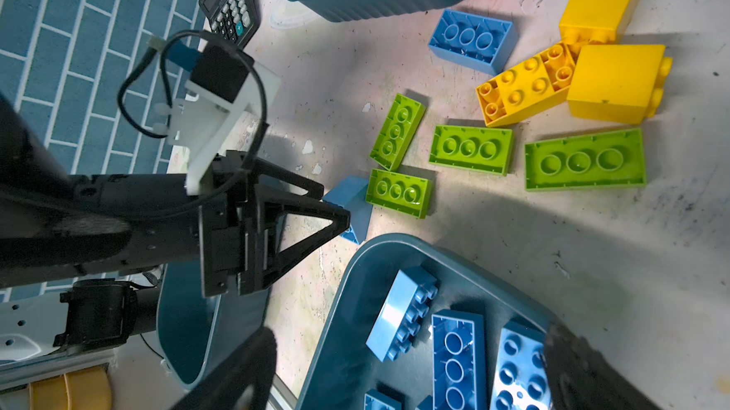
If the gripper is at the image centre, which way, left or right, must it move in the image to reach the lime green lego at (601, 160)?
Right.
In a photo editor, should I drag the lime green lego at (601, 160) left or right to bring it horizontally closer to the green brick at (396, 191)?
Left.
